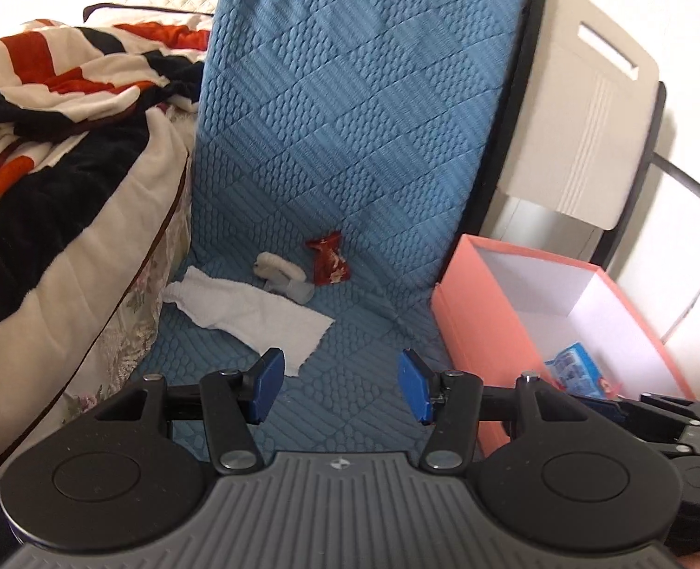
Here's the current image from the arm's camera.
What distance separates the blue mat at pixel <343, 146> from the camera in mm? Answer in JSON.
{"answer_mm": 394}

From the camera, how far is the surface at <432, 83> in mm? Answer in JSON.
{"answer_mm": 355}

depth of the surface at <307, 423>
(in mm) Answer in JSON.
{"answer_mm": 307}

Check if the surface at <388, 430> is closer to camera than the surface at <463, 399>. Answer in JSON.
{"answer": false}

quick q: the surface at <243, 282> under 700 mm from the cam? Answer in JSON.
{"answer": true}

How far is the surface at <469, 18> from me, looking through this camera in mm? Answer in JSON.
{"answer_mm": 306}

